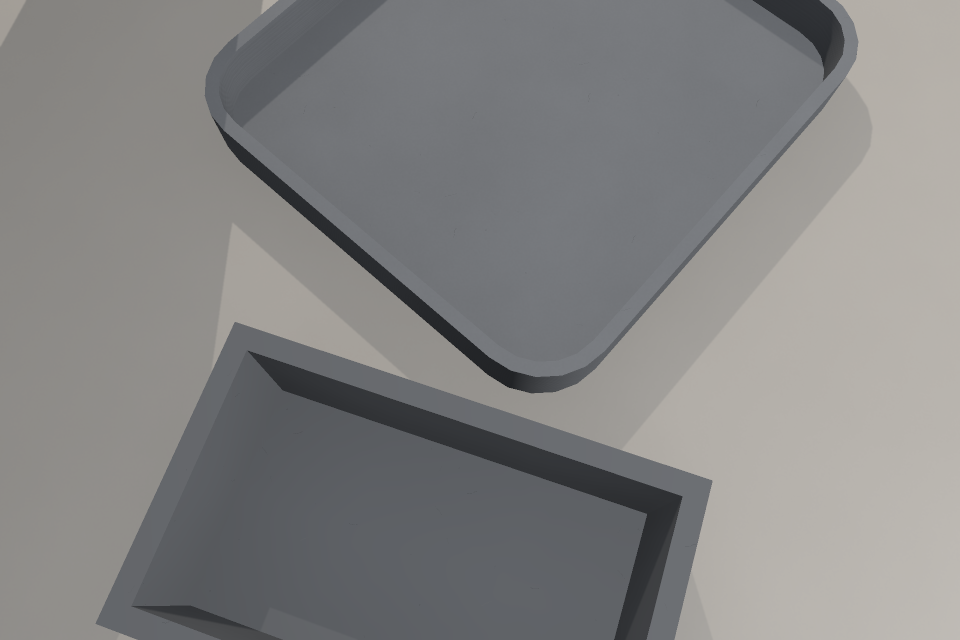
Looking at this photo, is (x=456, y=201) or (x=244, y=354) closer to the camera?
(x=244, y=354)

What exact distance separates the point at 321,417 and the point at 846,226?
202 mm

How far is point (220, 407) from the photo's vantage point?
22.6 centimetres

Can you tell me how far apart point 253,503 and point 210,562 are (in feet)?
0.07

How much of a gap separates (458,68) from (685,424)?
16.0 centimetres

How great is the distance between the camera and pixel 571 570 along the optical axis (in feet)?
0.84

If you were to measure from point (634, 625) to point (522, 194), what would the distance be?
0.15 m

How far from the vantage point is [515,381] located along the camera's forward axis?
0.884 feet

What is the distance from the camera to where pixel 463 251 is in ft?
0.96

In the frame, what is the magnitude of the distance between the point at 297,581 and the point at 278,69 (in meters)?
0.19

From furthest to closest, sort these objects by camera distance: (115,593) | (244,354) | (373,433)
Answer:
1. (373,433)
2. (244,354)
3. (115,593)

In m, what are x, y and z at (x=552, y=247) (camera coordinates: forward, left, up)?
(0.293, -0.026, 0.026)

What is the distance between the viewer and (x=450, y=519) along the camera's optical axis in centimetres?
26.2

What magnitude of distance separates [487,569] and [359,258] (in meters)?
0.11

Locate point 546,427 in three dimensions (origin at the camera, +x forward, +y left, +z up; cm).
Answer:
(22.5, -1.8, -3.0)

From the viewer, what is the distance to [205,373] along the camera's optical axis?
0.28 m

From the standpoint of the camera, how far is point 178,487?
0.22 meters

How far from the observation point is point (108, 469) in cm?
26.9

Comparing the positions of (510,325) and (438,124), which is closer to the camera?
(510,325)

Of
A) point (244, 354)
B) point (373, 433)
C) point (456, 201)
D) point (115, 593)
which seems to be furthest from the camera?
point (456, 201)

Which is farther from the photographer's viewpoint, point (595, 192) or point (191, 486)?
point (595, 192)

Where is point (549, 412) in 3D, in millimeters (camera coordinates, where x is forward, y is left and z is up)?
(277, -24, -31)

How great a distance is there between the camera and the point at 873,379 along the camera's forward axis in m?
0.28
